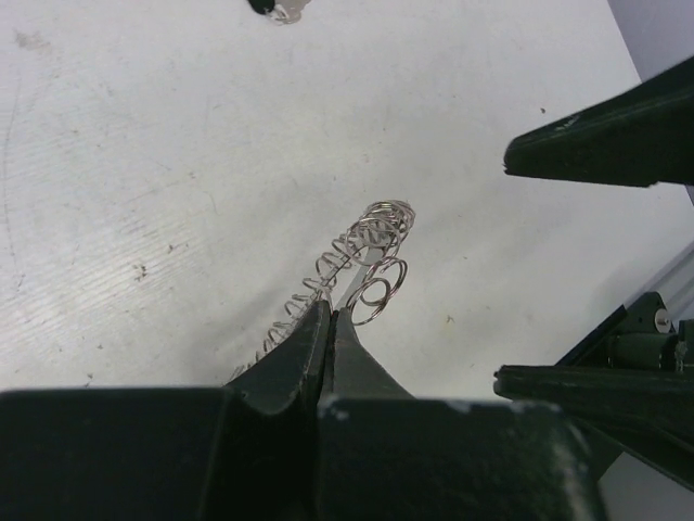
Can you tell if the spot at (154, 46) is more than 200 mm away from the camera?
yep
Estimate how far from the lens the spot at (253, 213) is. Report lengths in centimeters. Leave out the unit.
34
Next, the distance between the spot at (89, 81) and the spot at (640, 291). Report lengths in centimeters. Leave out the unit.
60
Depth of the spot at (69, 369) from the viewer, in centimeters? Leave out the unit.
28
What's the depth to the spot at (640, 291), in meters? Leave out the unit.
0.51
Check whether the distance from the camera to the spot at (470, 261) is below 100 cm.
yep
